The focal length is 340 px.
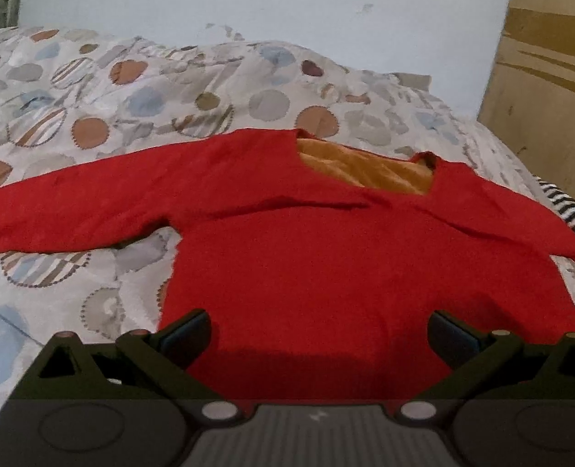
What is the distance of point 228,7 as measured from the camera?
3.534 feet

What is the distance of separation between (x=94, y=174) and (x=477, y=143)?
0.55m

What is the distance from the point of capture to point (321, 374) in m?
0.16

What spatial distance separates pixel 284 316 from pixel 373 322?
0.172 ft

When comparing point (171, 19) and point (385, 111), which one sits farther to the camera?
point (171, 19)

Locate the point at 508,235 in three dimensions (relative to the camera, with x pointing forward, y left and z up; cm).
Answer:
(29.9, -23.0, -0.3)

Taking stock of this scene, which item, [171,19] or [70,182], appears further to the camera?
[171,19]

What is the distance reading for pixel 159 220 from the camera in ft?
0.83

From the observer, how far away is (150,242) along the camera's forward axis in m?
0.25

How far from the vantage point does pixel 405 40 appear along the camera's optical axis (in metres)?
1.13

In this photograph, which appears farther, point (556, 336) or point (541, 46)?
point (541, 46)

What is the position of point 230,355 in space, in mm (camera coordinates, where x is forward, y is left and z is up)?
(162, 30, -61)

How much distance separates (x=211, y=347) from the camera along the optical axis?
0.538 feet

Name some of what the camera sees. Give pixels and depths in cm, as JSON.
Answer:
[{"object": "quilt", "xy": [86, 104], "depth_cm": 37.7}]

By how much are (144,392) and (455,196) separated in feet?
1.19

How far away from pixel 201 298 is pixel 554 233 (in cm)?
41.4

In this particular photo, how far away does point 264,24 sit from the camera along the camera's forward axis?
3.676 ft

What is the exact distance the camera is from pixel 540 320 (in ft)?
0.65
